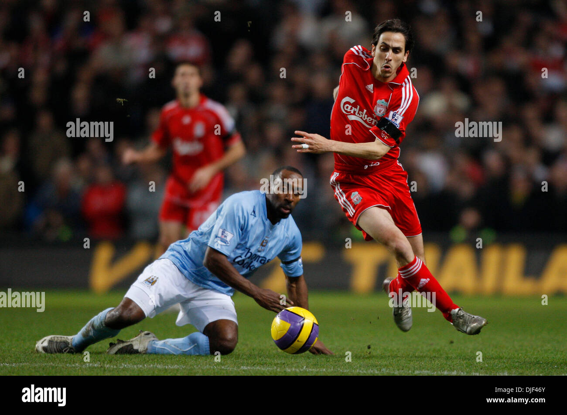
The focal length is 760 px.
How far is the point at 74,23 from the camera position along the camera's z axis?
631 inches

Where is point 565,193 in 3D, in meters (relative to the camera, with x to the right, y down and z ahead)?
(5.00, -0.24, 13.41)

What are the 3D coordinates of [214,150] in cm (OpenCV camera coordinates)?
(-93, -77, 1023)

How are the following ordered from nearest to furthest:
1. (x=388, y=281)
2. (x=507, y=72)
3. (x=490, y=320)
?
(x=388, y=281), (x=490, y=320), (x=507, y=72)

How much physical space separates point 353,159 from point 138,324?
11.3ft

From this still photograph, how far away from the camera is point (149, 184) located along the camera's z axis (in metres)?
13.5

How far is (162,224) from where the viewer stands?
10.2 metres

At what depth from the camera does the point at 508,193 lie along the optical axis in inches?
529

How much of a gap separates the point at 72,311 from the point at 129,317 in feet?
14.0

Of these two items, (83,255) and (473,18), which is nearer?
(83,255)

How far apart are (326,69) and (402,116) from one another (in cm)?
883

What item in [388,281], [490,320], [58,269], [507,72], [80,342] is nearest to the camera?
[80,342]

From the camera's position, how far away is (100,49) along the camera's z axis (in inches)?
611

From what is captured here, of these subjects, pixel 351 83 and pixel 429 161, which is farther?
pixel 429 161

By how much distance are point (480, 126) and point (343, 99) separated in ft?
27.9

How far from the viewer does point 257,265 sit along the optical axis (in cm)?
659

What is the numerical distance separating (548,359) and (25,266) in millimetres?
9621

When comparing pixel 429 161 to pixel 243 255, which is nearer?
pixel 243 255

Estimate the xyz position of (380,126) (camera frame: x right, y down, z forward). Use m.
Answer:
(0.86, -0.72, 6.66)

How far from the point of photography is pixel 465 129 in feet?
47.4

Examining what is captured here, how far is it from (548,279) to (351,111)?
730 cm

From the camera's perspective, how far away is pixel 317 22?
1628 centimetres
